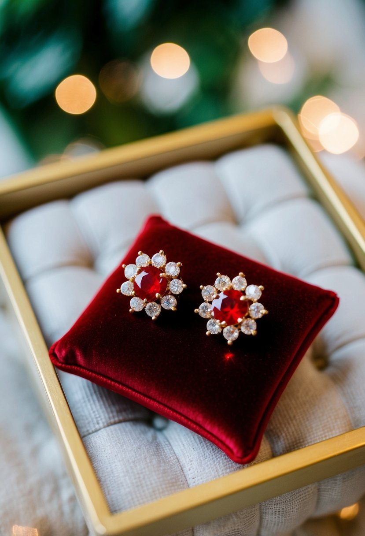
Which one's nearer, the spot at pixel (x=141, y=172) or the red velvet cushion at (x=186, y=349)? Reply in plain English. Comparing the spot at pixel (x=141, y=172) with the red velvet cushion at (x=186, y=349), the nearer to the camera is the red velvet cushion at (x=186, y=349).
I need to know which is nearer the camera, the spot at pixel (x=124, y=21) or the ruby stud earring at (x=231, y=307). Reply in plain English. In the comparison between the spot at pixel (x=124, y=21) and the ruby stud earring at (x=231, y=307), the closer to the camera is the ruby stud earring at (x=231, y=307).
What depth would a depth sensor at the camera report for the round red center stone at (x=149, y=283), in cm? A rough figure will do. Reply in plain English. The round red center stone at (x=149, y=283) lies at roughly 16 centimeters from the camera.
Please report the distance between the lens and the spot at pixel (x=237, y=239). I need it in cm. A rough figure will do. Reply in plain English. Along the camera's viewing axis, the spot at pixel (x=237, y=239) is 18 centimeters out.
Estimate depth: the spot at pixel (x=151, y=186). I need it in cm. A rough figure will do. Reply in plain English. The camera sees the spot at pixel (x=151, y=186) at a depth of 20 centimeters.
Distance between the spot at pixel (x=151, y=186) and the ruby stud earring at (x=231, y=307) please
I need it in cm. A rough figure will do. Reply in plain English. A straight line from the spot at pixel (x=151, y=186) to the ruby stud earring at (x=231, y=307) would be 5 centimeters long.
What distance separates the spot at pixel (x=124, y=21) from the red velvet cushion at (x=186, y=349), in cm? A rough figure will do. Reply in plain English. The direct distance between the spot at pixel (x=124, y=21) and the red velvet cushion at (x=186, y=349) works out to 13 centimeters.
